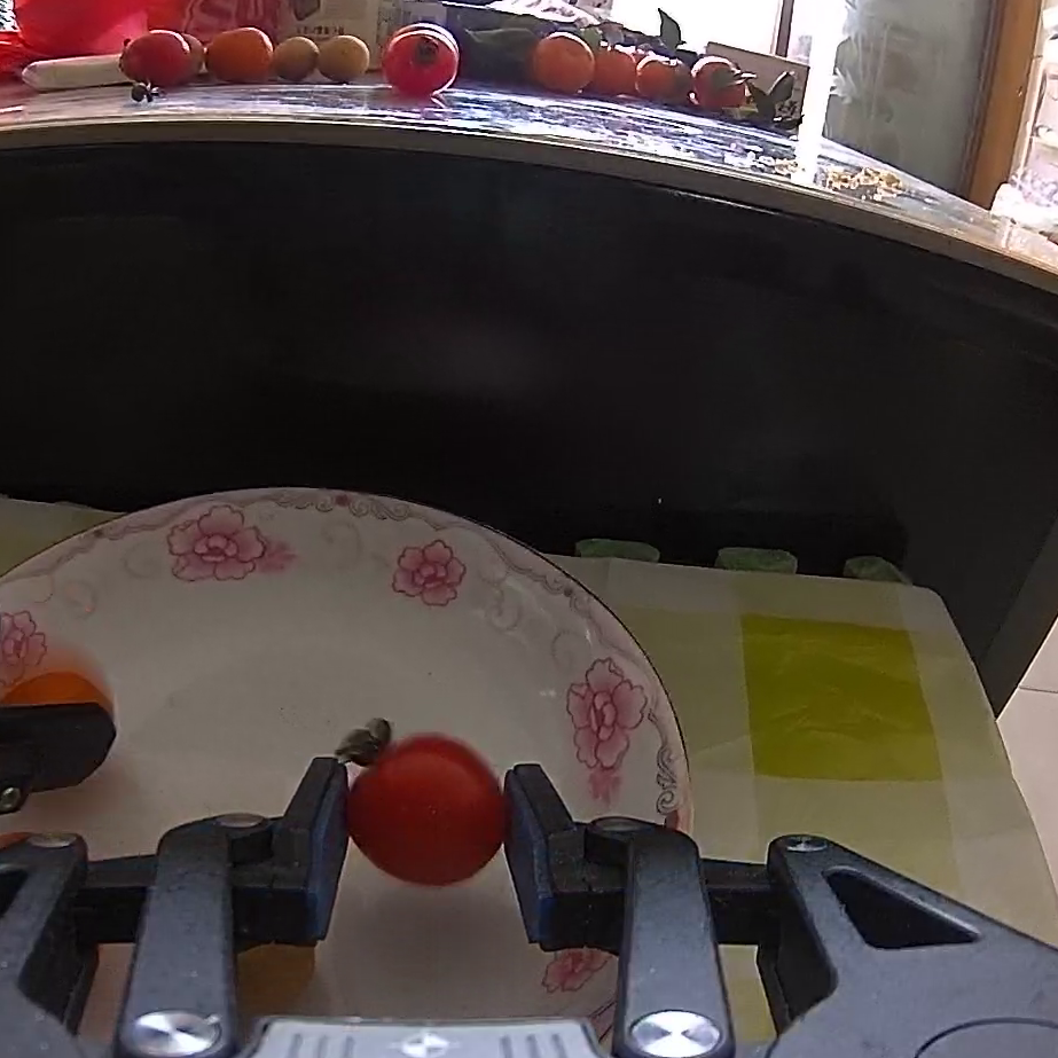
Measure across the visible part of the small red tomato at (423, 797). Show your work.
Real size ≈ 2.5 cm
Edges: (414, 735), (436, 887)
Apparent size = √((436 - 414)² + (887 - 735)²) = 154 px
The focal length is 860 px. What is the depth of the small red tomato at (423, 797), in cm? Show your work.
Distance = focal length · real size / apparent size = 860 · 2.5 / 154 = 14.0 cm
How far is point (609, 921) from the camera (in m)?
0.10
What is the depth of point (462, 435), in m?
0.25
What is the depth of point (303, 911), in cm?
9.6
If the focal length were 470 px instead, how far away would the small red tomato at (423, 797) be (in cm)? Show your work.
Distance = focal length · real size / apparent size = 470 · 2.5 / 154 = 7.6 cm
